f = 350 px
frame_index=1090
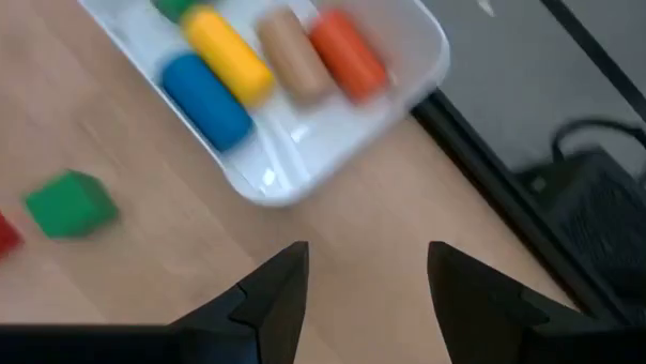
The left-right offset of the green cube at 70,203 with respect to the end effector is 6.5in to the left.
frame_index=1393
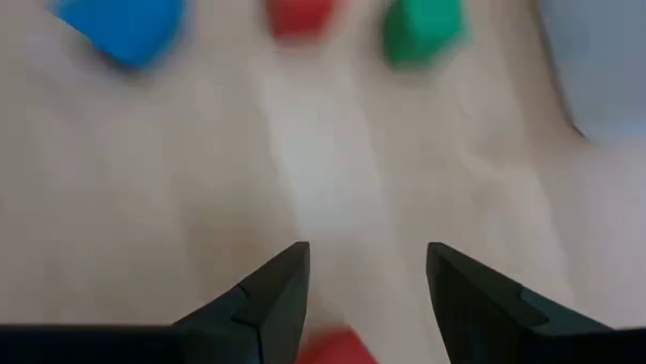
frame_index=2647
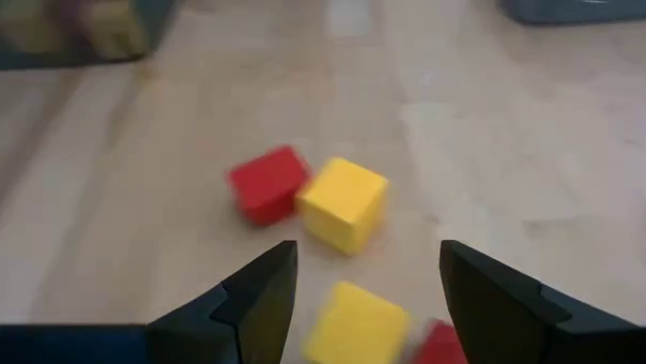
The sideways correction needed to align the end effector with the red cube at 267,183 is 1.7in to the left.
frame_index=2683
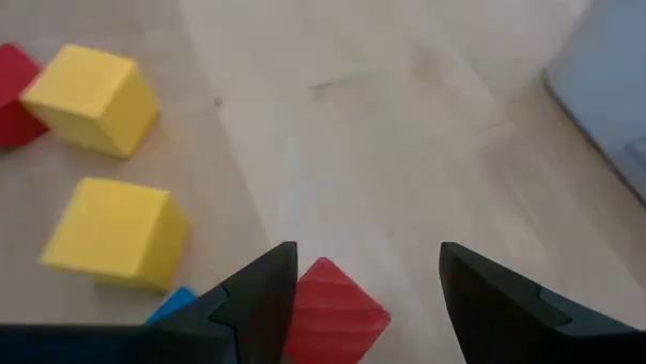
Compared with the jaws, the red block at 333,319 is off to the left.
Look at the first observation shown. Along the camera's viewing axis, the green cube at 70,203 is 7.9in out.
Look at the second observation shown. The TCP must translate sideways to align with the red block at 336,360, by 0.4in to the left.
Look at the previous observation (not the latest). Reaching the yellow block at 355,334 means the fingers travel 0.1in to the left, 1.2in down and 0.0in back.
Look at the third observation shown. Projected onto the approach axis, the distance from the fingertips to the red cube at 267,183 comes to 2.7in.
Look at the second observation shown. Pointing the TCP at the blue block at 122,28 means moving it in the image up.
